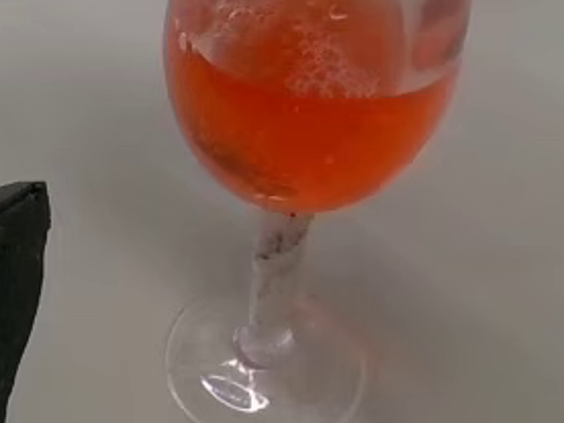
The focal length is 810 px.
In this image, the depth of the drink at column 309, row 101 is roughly 0.178 m.
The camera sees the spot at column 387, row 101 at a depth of 0.185 m.
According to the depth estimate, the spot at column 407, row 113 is 0.191 m from the camera.
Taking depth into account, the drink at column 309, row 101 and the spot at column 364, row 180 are 0.035 m apart.
